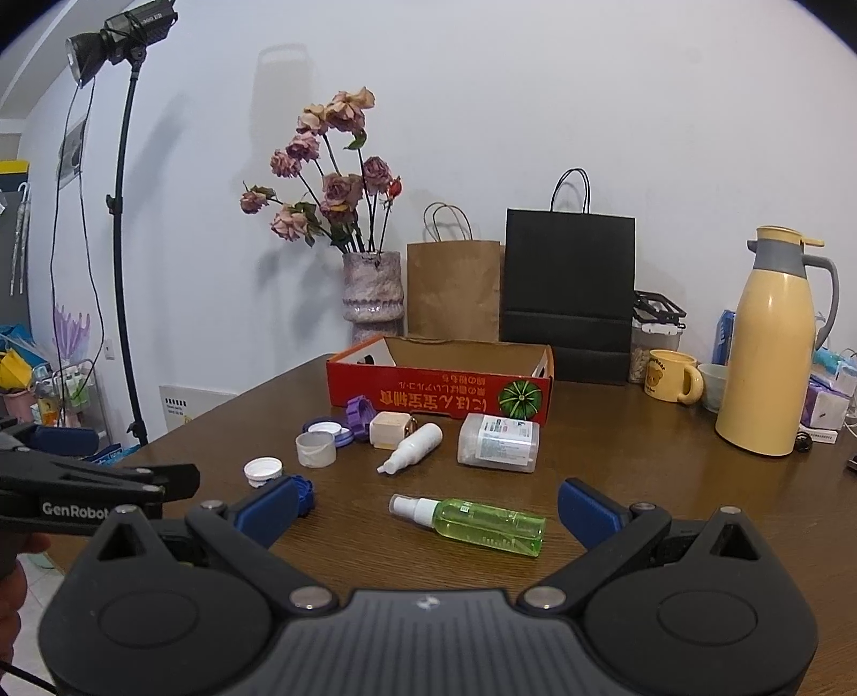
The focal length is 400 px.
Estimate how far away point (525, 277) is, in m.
0.73
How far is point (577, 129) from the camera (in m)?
0.69
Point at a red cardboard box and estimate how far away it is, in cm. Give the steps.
Position in the image: (412, 375)
Endpoints: (327, 368), (551, 385)
Size in the image = √((551 - 327)² + (385 - 368)²) = 225 px
Real size ≈ 32.7 cm
Distance from the camera = focal length × real size / size in the image = 400 × 32.7 / 225 = 58.1 cm
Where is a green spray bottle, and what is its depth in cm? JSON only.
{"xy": [507, 530], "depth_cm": 28.2}
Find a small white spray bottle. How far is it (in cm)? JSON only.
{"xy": [427, 438], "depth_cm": 44.7}
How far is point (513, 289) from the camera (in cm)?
73.9
